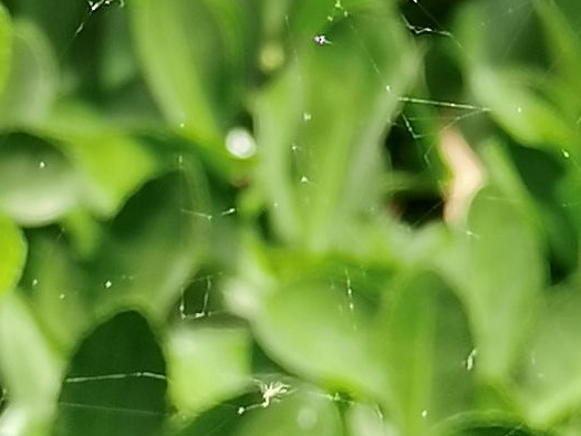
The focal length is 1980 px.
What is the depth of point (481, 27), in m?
0.177
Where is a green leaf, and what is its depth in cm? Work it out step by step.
Location: (331, 128)
Edge pixels: (293, 241), (373, 16)
Apparent span = sqrt((373 - 293)^2 + (241 - 16)^2) = 239 px
Physical span: about 2.0 cm
Distance = focal length * physical span / apparent span = 1980 * 2.0 / 239 = 16.6 cm
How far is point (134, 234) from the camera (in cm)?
15.4
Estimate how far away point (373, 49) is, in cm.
16.7
